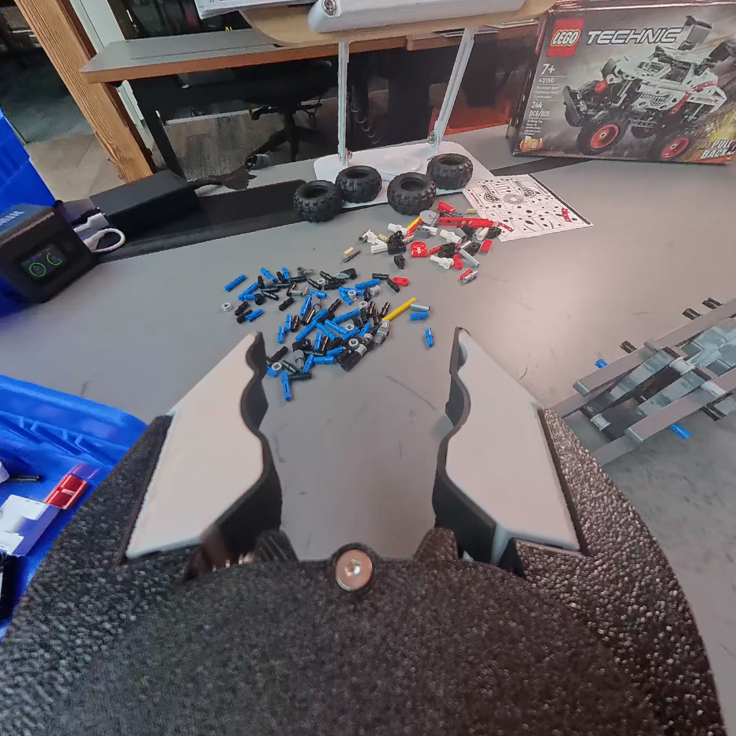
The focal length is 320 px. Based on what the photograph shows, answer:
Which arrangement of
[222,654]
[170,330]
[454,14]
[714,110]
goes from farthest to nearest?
[714,110], [454,14], [170,330], [222,654]

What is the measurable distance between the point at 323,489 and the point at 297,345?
110mm

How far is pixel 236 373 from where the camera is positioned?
10.4cm

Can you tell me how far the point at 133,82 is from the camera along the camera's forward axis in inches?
47.69

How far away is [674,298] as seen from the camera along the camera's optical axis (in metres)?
0.269

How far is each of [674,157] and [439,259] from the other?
38.2 centimetres

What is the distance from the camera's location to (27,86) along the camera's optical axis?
358.0 cm

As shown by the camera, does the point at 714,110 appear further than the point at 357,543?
Yes

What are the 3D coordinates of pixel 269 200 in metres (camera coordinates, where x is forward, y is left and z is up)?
(0.409, 0.127, 0.216)

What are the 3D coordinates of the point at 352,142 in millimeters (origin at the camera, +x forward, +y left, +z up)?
(2048, 100, 1461)

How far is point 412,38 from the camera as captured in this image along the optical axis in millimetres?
1316

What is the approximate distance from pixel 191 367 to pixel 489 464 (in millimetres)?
241

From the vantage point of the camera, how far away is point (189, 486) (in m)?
0.069

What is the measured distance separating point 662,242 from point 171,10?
4185 millimetres

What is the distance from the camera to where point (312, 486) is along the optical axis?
0.621ft

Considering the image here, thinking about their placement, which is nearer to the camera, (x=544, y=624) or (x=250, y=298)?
(x=544, y=624)

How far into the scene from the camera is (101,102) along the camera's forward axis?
171.0 centimetres

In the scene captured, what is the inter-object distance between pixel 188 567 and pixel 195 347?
0.238 m

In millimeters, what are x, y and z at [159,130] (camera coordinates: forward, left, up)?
(1506, 992, 1131)

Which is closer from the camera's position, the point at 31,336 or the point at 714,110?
the point at 31,336

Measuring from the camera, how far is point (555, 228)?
1.121ft

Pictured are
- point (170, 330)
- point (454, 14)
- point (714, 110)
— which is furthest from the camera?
point (714, 110)

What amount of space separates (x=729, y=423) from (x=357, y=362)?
0.792 feet
